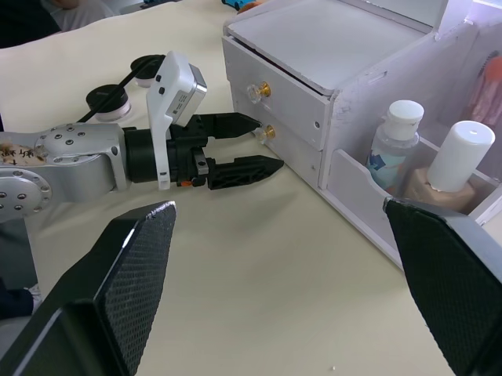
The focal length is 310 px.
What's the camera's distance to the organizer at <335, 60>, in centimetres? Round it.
25 centimetres

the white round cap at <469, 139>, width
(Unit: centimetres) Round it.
3 centimetres

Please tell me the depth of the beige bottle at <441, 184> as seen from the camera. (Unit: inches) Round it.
8 inches

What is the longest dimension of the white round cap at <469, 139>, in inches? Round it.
2 inches

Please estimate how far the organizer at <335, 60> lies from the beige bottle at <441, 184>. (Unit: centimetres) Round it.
12 centimetres

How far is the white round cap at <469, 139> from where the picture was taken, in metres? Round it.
0.19 metres

